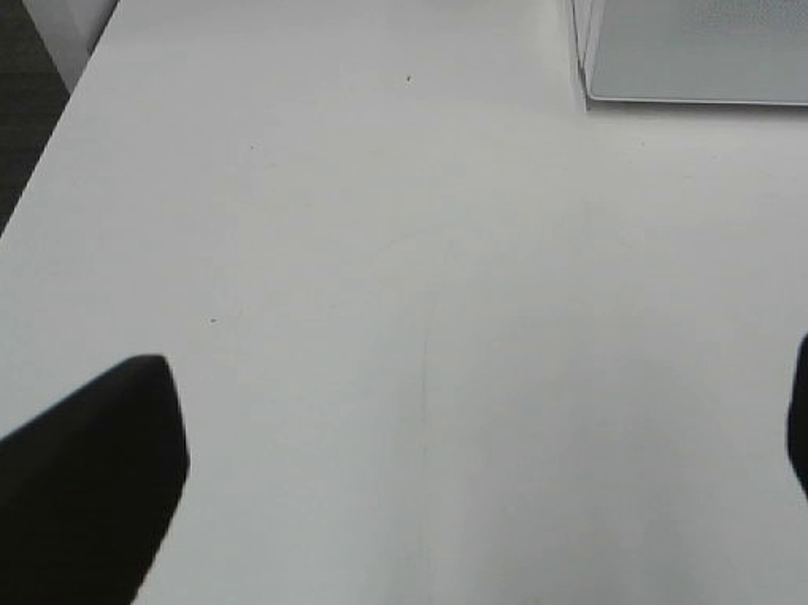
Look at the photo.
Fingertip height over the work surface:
9.8 inches
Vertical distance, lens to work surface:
14.3 inches
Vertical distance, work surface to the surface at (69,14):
1.1 inches
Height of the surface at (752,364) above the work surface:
0.0 inches
